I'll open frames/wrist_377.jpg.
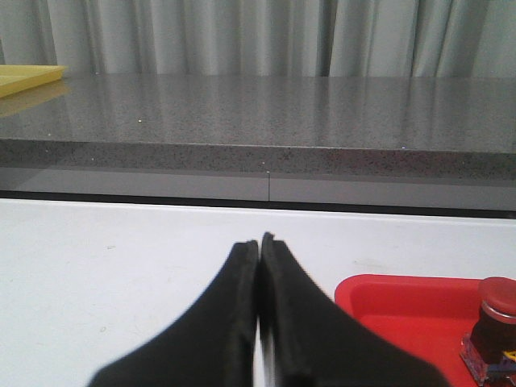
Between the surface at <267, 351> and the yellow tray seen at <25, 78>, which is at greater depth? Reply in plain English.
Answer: Probably the yellow tray seen at <25, 78>.
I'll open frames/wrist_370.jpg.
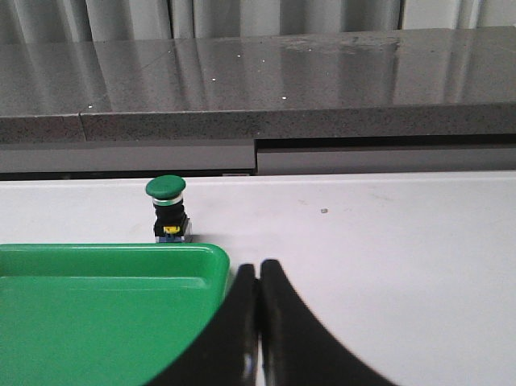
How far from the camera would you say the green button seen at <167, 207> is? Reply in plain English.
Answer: Maybe 0.379 metres.
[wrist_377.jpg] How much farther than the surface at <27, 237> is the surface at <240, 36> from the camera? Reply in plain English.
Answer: by 0.537 metres
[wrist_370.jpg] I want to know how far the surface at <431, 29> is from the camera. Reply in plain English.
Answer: Around 0.998 metres.
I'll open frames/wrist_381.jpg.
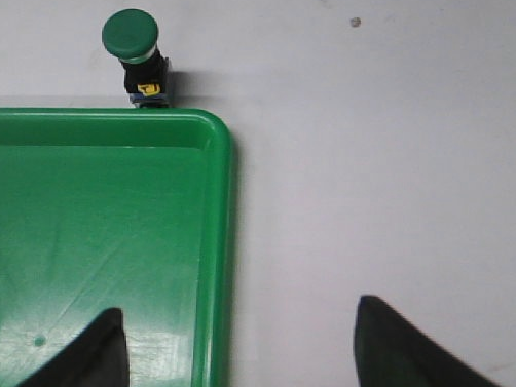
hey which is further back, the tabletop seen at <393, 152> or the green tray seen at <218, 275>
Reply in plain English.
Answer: The tabletop.
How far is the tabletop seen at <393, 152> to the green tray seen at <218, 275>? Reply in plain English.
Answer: About 0.161 metres.
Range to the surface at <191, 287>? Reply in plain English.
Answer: The surface at <191, 287> sits about 0.348 metres away.
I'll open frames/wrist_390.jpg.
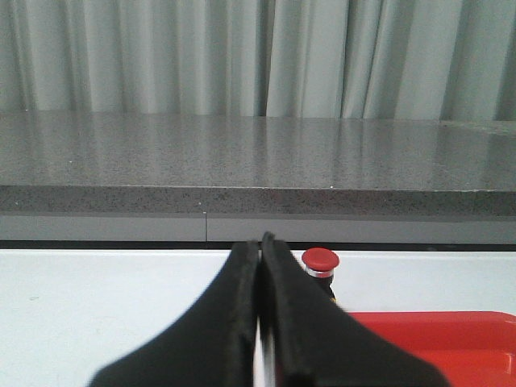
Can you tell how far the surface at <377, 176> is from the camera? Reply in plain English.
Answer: Roughly 0.610 metres from the viewpoint.
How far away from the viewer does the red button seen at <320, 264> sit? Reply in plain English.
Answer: Its depth is about 0.397 metres.
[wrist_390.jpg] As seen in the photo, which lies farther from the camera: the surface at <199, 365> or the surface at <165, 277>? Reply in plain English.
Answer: The surface at <165, 277> is the farther one.
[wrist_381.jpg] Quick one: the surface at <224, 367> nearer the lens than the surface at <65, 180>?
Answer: Yes
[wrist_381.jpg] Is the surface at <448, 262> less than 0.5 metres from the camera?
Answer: Yes
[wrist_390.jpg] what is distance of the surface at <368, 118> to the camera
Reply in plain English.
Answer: 1.089 metres, roughly.
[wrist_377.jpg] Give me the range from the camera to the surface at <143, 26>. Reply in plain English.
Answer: Approximately 1.061 metres.
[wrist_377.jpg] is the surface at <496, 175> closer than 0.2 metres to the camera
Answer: No
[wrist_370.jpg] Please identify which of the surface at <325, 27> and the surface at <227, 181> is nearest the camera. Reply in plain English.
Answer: The surface at <227, 181>.
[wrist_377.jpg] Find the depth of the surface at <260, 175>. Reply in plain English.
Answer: Maybe 0.556 metres.
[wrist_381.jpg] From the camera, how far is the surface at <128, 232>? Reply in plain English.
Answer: Roughly 0.364 metres from the viewpoint.
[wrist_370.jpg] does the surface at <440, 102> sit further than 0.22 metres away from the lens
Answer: Yes
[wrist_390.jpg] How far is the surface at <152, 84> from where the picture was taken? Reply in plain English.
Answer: Its depth is about 1.038 metres.
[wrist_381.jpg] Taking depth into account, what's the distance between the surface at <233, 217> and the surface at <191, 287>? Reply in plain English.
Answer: Somewhere around 0.059 metres.
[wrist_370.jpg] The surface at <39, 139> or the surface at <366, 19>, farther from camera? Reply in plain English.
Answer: The surface at <366, 19> is farther.
